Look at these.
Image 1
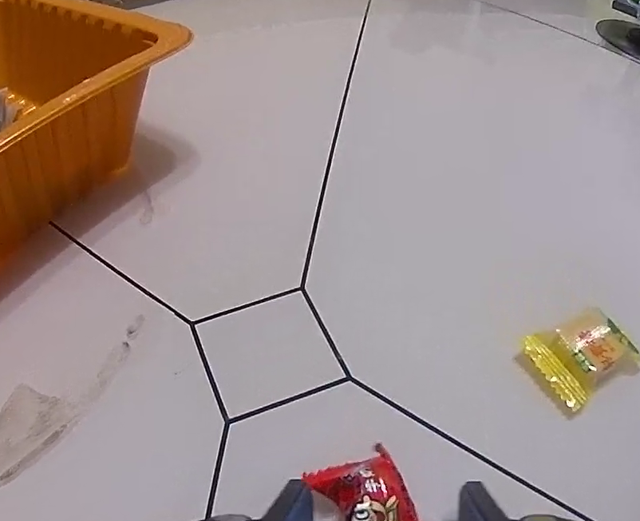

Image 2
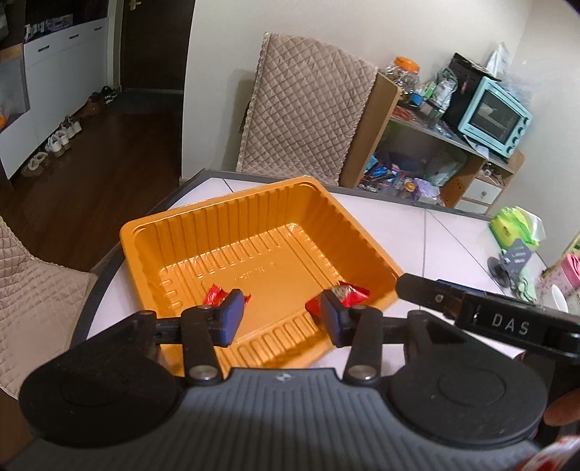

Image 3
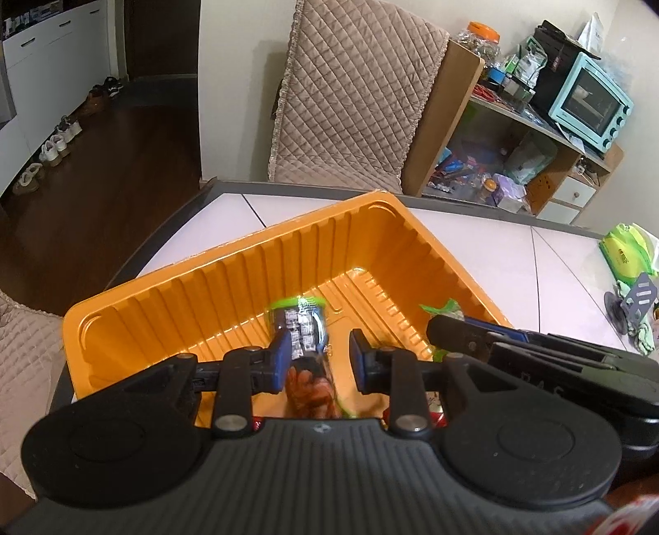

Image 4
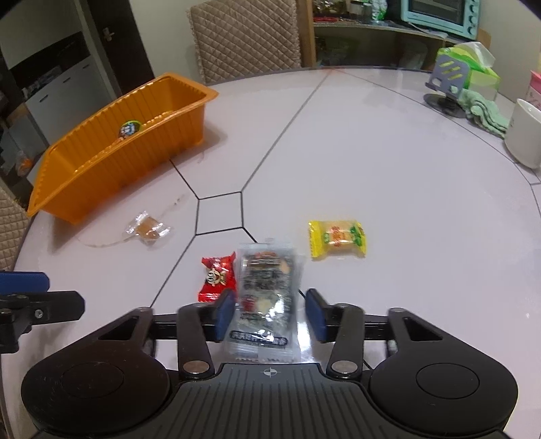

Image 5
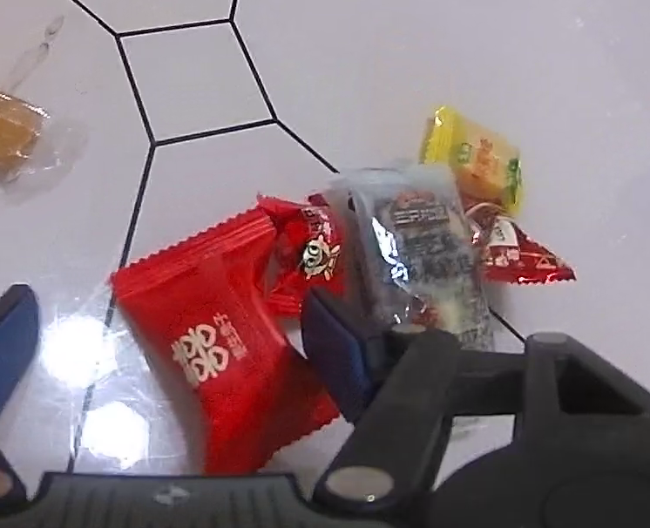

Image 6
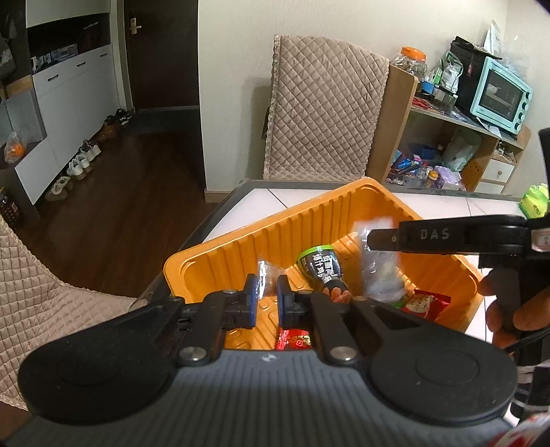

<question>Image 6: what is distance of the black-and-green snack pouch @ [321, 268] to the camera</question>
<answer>About 26.7 cm from the camera.</answer>
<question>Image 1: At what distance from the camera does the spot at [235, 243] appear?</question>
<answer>Somewhere near 24.9 cm.</answer>
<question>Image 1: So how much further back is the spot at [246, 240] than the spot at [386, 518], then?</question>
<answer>I'd say 10.2 cm.</answer>
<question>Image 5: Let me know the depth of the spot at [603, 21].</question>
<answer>It's roughly 33.3 cm from the lens.</answer>
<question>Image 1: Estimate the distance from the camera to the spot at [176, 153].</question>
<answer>29.4 cm.</answer>
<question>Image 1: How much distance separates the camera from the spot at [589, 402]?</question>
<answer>19.4 cm, roughly.</answer>
